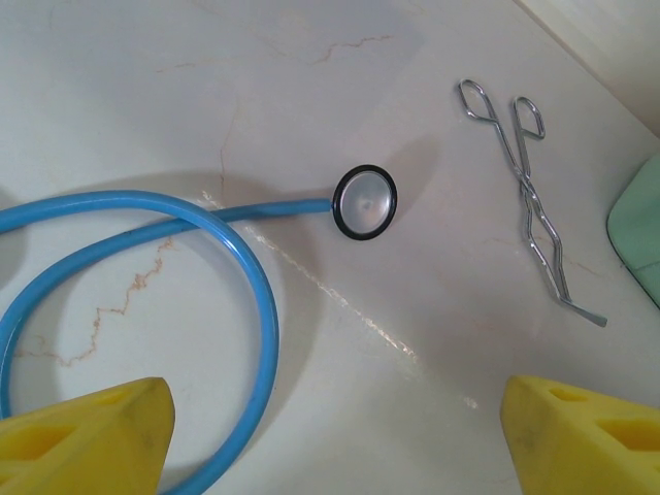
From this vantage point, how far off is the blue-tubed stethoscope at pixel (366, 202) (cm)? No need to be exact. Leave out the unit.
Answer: 24
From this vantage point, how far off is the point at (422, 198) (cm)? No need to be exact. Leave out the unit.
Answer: 28
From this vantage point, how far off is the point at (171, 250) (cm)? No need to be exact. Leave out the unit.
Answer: 20
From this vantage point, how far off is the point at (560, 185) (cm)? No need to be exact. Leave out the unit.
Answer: 37
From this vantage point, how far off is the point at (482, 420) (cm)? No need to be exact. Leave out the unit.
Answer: 24
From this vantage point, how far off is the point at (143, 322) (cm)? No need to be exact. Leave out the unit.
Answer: 18
